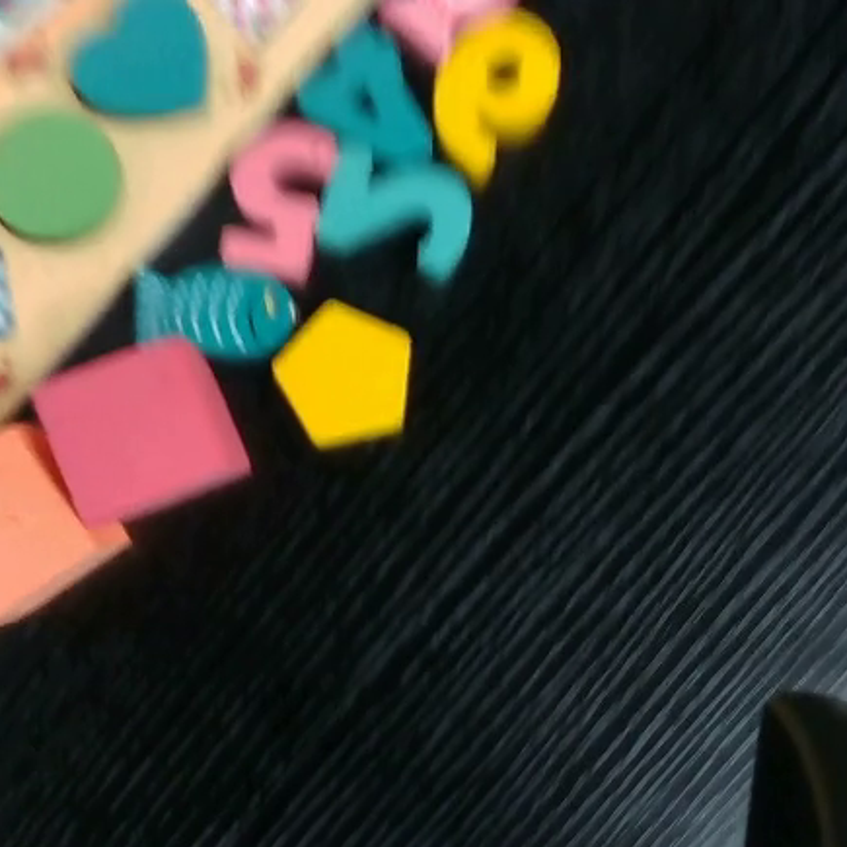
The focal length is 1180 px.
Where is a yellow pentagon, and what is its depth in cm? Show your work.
Location: (347, 372)
Edge pixels: (341, 302), (341, 446)
Size in pixels = 446 - 302 = 144 px
True size: about 3.7 cm
Distance = focal length * true size / size in pixels = 1180 * 3.7 / 144 = 30.3 cm
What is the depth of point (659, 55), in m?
0.306
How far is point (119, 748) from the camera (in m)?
0.301
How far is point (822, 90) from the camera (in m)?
0.305
